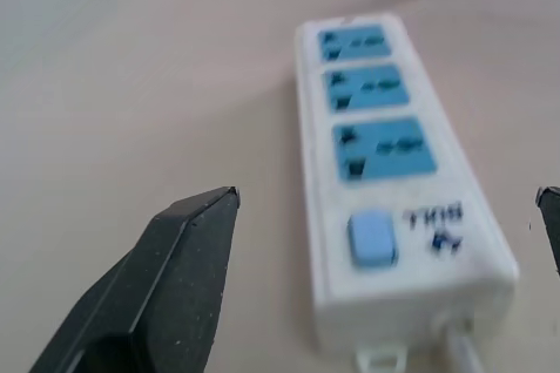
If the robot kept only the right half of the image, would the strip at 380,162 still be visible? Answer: yes
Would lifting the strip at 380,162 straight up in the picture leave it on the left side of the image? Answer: no
